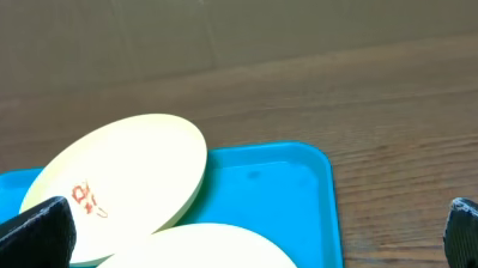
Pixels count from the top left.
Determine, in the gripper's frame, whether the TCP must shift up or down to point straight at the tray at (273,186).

The gripper should go down.

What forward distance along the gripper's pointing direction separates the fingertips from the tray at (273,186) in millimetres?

Approximately 220 mm.

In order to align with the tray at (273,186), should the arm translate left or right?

Looks like right.

